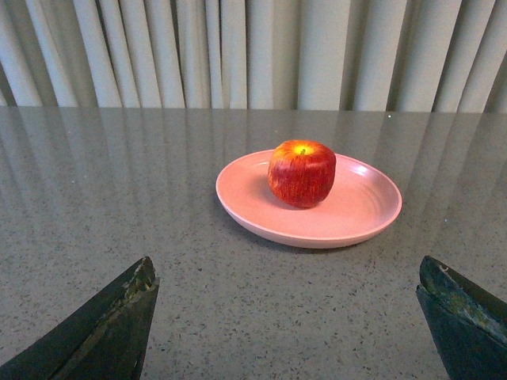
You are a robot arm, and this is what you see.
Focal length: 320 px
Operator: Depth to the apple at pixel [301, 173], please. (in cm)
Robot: 30.7
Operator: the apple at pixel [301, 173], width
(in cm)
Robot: 6.8
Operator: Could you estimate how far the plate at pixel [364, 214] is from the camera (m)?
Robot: 0.333
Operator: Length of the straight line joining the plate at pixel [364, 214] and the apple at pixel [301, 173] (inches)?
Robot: 3.4
